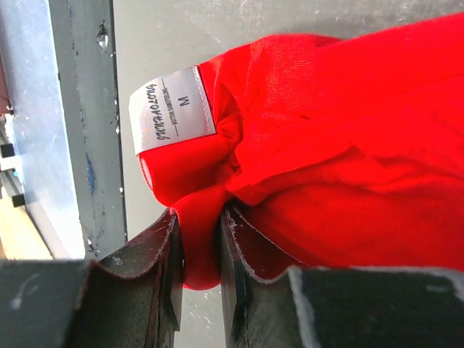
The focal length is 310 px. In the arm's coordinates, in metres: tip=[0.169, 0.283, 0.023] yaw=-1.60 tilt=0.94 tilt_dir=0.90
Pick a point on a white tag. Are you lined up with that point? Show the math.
White tag: at (170, 113)
Where the gripper would land, going straight down: (227, 193)
Offset right in the image ≈ -0.008 m
Offset up in the image ≈ 0.044 m
Image right, in the arm's axes = (cos(yaw), sin(yaw)) = (cos(-1.60), sin(-1.60)) = (-0.029, -1.000)
Image up, in the arm's axes = (-sin(yaw), cos(yaw)) = (1.000, -0.029)
Move = offset right * image right + offset up * image up = -0.008 * (-0.029, -1.000) + 0.044 * (1.000, -0.029) = (0.044, 0.007) m
Target = tip + move = (0.169, 0.283) + (0.044, 0.007) = (0.213, 0.290) m
Length of the move = sqrt(0.044^2 + 0.007^2) = 0.045 m
Lined up (within 0.02 m)? 0.045 >= 0.02, so no
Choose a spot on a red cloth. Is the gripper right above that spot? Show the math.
Red cloth: at (338, 140)
Where the gripper would land, going straight down: (227, 193)
Offset right in the image ≈ 0.059 m
Offset up in the image ≈ 0.044 m
Image right, in the arm's axes = (cos(yaw), sin(yaw)) = (cos(-1.60), sin(-1.60)) = (-0.029, -1.000)
Image up, in the arm's axes = (-sin(yaw), cos(yaw)) = (1.000, -0.029)
Move = offset right * image right + offset up * image up = 0.059 * (-0.029, -1.000) + 0.044 * (1.000, -0.029) = (0.042, -0.060) m
Target = tip + move = (0.169, 0.283) + (0.042, -0.060) = (0.211, 0.223) m
Length of the move = sqrt(0.042^2 + (-0.060)^2) = 0.073 m
Lined up (within 0.02 m)? 0.073 >= 0.02, so no
